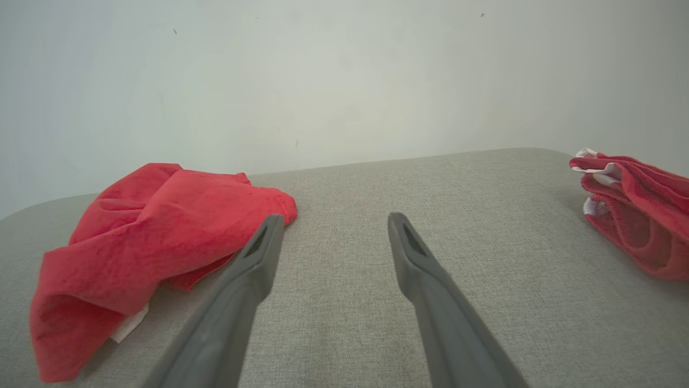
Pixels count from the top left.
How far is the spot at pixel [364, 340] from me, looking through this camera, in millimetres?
177 millimetres

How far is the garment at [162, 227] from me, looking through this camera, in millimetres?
182 millimetres

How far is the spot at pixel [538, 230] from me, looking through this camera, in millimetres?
246 millimetres

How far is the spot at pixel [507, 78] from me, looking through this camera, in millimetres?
517 millimetres

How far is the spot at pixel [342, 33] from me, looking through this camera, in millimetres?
491 millimetres

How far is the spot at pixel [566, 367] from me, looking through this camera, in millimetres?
150 millimetres

